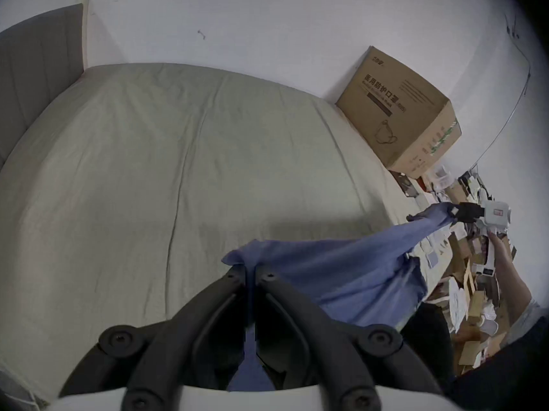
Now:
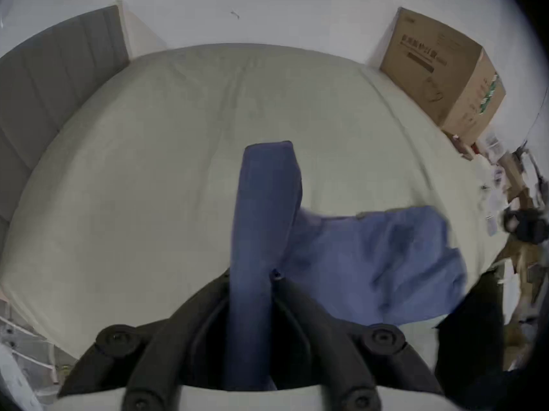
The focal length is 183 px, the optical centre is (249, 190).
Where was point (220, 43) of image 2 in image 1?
[180, 63]
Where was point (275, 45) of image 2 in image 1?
[236, 73]
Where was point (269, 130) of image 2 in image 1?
[224, 205]
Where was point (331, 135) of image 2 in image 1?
[283, 205]
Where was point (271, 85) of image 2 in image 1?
[228, 136]
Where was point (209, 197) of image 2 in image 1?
[173, 287]
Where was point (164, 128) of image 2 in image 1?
[116, 194]
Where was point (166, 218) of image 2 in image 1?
[136, 307]
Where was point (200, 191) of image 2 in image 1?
[163, 280]
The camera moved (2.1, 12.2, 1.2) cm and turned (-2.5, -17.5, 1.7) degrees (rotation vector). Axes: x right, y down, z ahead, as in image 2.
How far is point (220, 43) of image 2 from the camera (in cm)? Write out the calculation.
Same point in image 1: (180, 63)
Lens distortion: too large to triangulate
Depth ≈ 74.2 cm
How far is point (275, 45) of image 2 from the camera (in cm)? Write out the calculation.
Same point in image 1: (236, 73)
Lens distortion: too large to triangulate
Depth ≈ 74.5 cm
